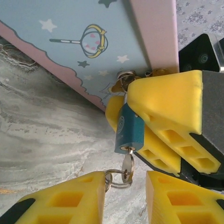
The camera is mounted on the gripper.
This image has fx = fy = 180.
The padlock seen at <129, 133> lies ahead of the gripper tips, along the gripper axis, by 1.1 centimetres.
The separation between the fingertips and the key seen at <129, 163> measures 1.0 centimetres.
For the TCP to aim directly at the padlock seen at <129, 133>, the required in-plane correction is 0.3 centimetres to the right and 2.1 centimetres up.
